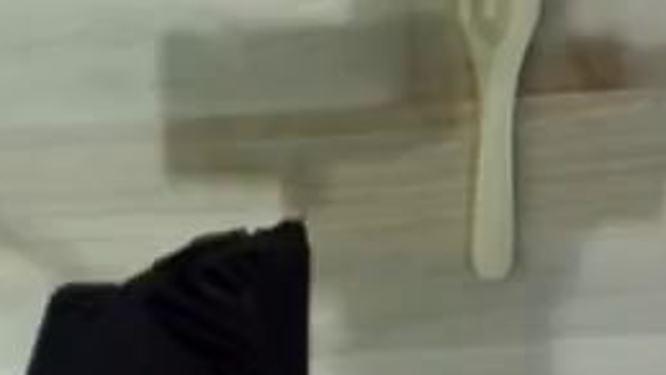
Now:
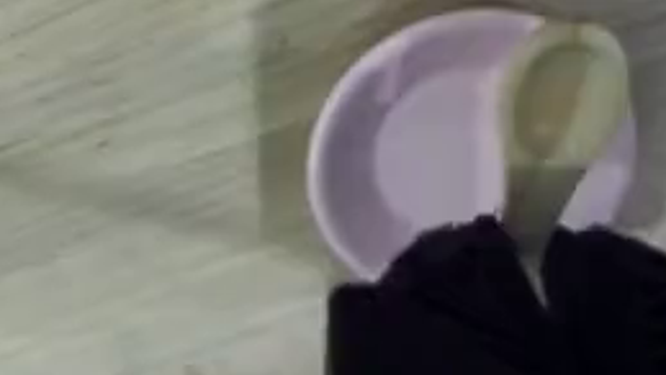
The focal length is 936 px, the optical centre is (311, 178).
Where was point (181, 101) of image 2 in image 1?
out of view
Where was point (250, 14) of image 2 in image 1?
out of view
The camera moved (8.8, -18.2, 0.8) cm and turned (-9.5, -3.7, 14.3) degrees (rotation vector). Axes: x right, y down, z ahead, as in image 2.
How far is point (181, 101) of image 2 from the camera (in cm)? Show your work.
Same point in image 1: out of view, so can't triangulate
Estimated depth ≈ 22.3 cm
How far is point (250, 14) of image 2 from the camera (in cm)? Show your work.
Same point in image 1: out of view, so can't triangulate
Estimated depth ≈ 21.5 cm
